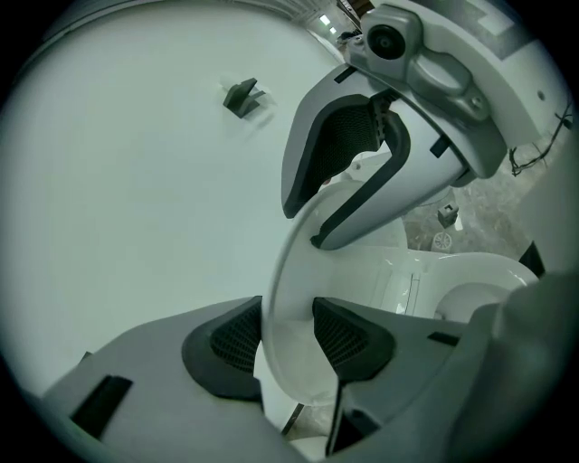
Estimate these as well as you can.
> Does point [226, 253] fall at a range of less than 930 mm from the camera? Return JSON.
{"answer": true}
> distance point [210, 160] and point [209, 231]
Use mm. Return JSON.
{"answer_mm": 233}
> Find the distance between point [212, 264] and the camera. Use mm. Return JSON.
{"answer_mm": 374}
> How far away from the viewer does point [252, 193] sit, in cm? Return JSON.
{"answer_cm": 48.2}
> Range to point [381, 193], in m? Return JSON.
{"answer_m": 0.061}
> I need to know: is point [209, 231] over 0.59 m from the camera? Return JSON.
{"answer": false}
